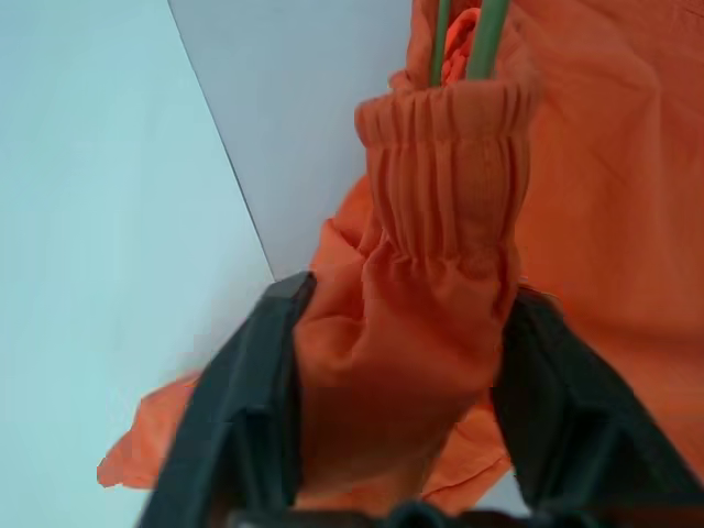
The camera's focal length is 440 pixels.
Length of the straight line joining the surface at (465,330) and the shorts at (440,276)?
around 0.9 cm
Length of the straight line joining the surface at (287,33) and the surface at (268,301)?
around 28.4 cm
Length of the straight line joining the surface at (217,52) and the surface at (483,252)?
around 33.0 cm
Length of the straight line joining the surface at (286,309) and the surface at (328,476)?
around 3.1 cm
Seen from the camera, which is farther off, the surface at (217,52) or the shorts at (440,276)?
the surface at (217,52)
Farther one, the surface at (268,301) or the surface at (287,33)?
the surface at (287,33)
depth from camera for the surface at (328,476)
around 7.6 cm
